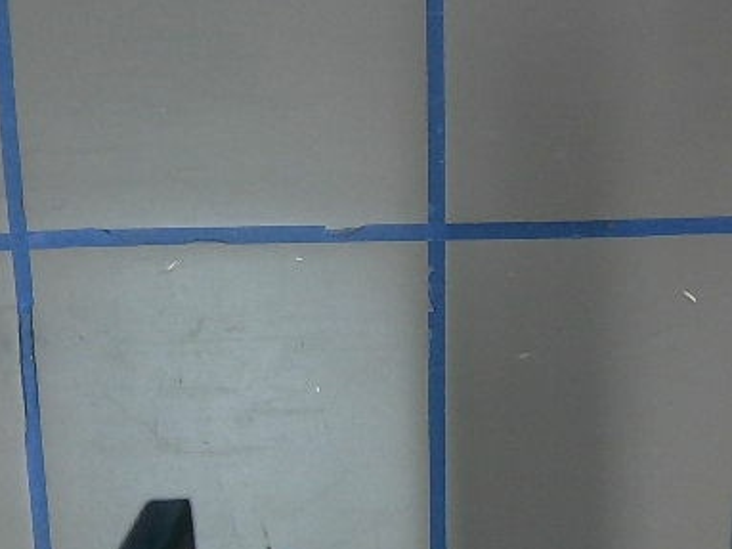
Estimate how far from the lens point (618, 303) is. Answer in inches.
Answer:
20.3
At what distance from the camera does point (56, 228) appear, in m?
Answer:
0.519
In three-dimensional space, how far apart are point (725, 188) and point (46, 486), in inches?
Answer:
17.1
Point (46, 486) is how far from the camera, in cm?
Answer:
54.0
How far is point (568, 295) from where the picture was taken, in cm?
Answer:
51.6
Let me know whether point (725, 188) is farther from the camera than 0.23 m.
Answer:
yes
